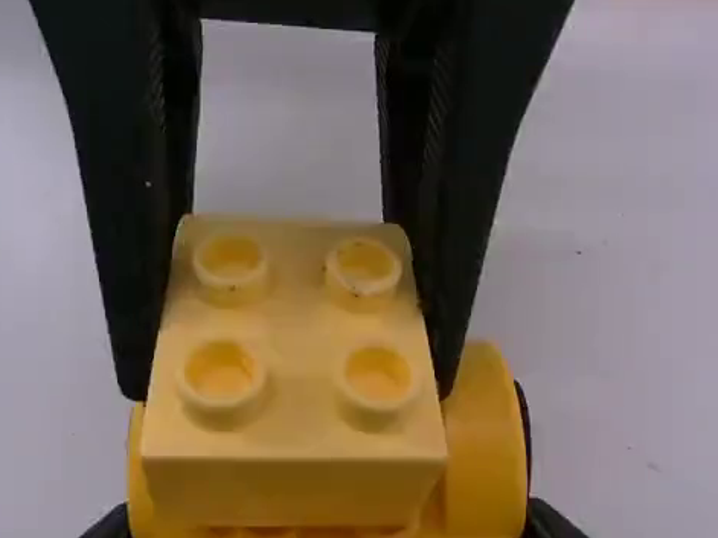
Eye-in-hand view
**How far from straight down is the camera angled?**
49 degrees.

